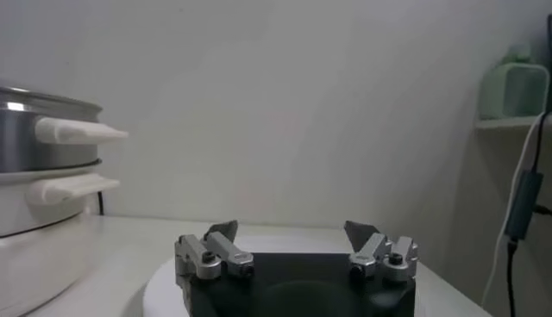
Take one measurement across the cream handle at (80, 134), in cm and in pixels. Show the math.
Physical size ~ 2.3 cm
Opposite edges: (79, 144), (82, 122)
Size in pixels = sqrt((82 - 79)**2 + (144 - 122)**2) = 22 px
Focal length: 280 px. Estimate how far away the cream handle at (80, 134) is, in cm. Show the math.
Distance = focal length * physical size / size in pixels = 280 * 2.3 / 22 = 29.3 cm
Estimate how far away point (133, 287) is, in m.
0.346
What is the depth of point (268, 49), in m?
0.623
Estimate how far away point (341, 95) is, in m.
0.651
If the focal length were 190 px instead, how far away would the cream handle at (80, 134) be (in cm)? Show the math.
Distance = focal length * physical size / size in pixels = 190 * 2.3 / 22 = 19.9 cm
